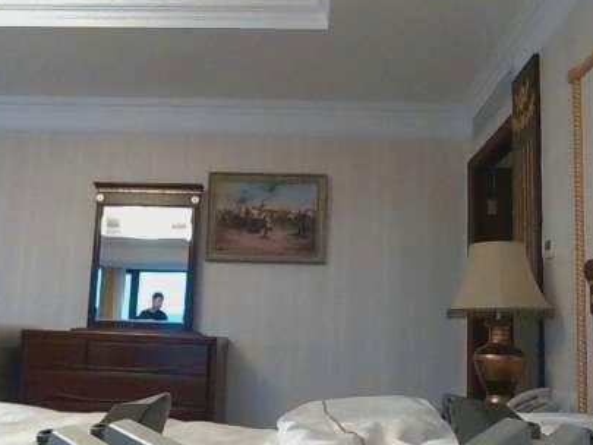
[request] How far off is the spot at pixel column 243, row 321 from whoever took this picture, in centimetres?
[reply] 367.6 cm
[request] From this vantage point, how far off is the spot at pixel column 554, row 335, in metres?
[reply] 2.378 m
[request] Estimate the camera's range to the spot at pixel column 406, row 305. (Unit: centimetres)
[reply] 368.6 cm
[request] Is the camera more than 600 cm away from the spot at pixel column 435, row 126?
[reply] no
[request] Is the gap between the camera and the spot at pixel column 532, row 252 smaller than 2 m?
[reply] no
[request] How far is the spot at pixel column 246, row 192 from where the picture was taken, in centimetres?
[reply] 385.2 cm
